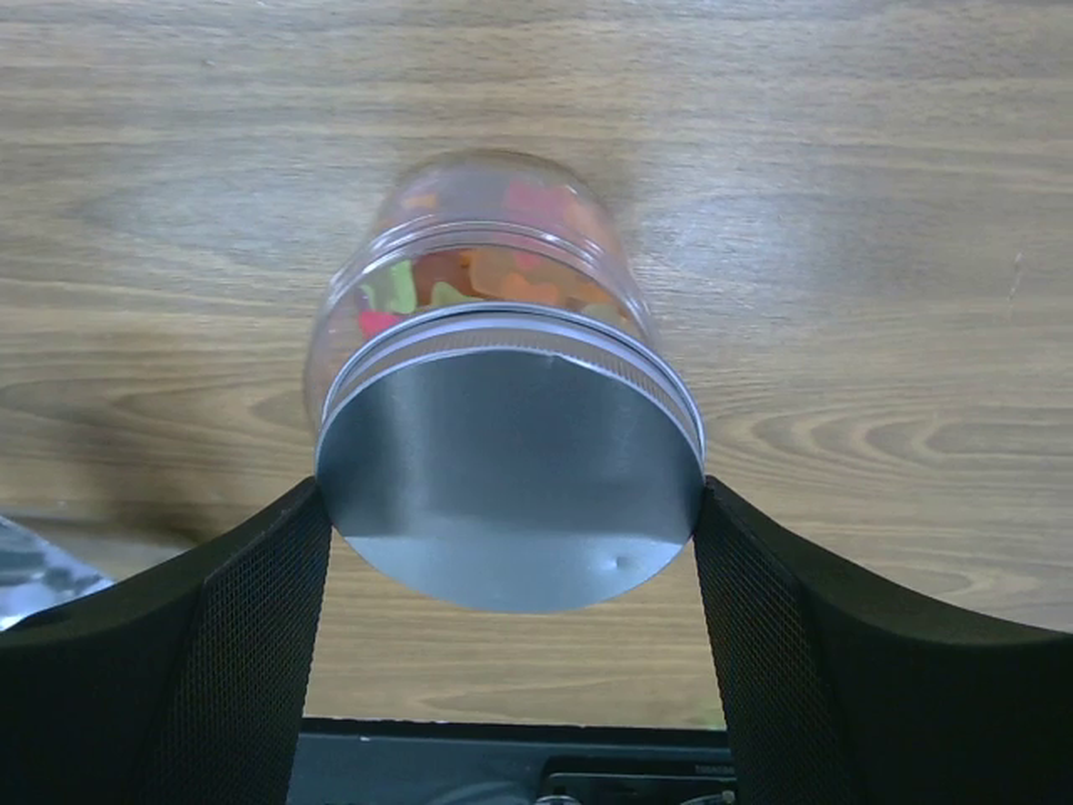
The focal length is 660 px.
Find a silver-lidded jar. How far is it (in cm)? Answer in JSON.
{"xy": [512, 440], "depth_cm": 12.3}
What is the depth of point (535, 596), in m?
0.150
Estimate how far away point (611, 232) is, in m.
0.182
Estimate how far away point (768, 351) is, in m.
0.215
